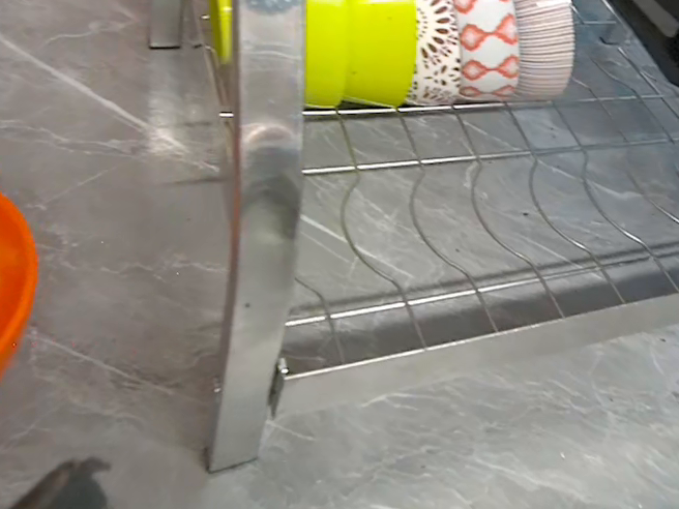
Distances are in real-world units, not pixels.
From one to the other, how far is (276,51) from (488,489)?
22.3cm

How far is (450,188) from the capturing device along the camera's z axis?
0.438 m

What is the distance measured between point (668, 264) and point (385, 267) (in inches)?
7.45

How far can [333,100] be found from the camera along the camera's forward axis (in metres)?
0.379

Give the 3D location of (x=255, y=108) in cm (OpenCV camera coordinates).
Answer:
(-2.3, -4.0, 20.1)

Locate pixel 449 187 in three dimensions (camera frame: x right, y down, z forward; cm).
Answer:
(7.1, -4.1, 43.8)

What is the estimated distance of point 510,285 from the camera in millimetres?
402

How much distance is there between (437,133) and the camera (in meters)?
0.465

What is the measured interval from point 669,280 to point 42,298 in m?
0.348

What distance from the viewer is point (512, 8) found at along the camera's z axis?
0.363 metres

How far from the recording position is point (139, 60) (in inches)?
17.93

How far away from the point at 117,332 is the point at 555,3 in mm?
278

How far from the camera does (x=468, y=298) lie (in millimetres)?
392

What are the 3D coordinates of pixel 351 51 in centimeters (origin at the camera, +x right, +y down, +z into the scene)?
(0.7, -10.0, 35.3)

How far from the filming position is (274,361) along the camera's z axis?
0.269 m

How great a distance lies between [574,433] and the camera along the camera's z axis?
0.356m

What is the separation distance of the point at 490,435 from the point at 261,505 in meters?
0.108

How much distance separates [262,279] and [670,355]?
0.272 metres
